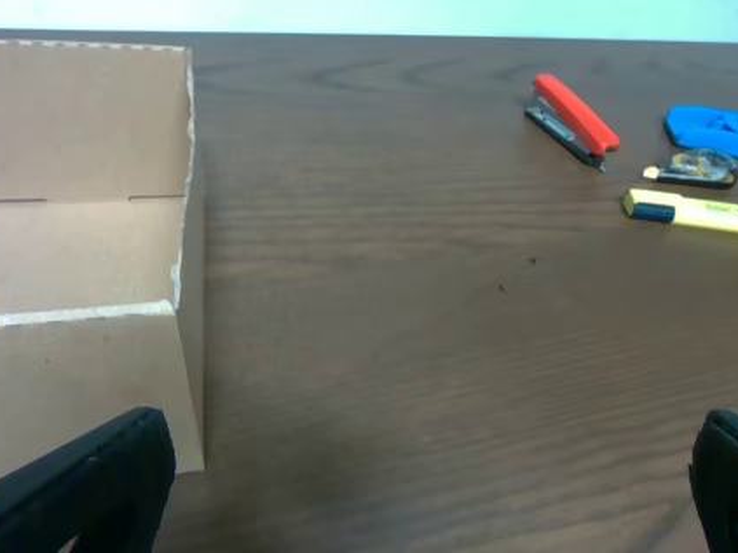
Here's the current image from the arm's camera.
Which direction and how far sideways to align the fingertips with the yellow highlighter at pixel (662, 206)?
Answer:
right: 17.5cm
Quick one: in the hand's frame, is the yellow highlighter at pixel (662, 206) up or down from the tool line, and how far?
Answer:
down: 9.2cm
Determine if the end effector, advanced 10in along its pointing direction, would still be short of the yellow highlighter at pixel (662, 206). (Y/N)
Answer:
Y
